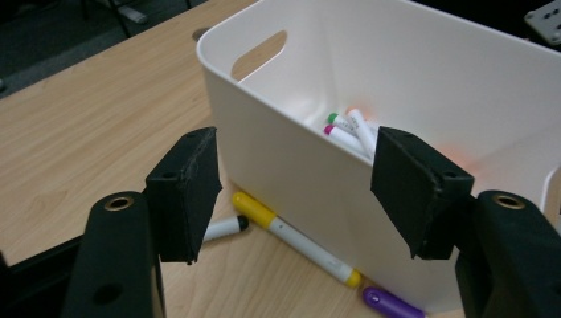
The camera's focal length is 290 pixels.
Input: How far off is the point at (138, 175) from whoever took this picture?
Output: around 30.0 centimetres
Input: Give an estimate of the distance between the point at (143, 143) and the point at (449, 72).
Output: around 32.2 centimetres
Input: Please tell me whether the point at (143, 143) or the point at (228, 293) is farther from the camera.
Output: the point at (143, 143)
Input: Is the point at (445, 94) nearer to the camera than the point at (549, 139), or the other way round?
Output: the point at (549, 139)
